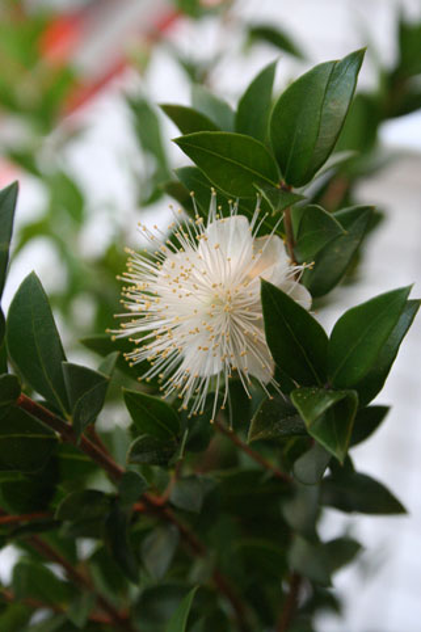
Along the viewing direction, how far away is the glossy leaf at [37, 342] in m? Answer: Around 0.14m.
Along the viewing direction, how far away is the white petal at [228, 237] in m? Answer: Around 0.14m.
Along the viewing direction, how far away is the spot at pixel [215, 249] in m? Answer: Around 0.15m.
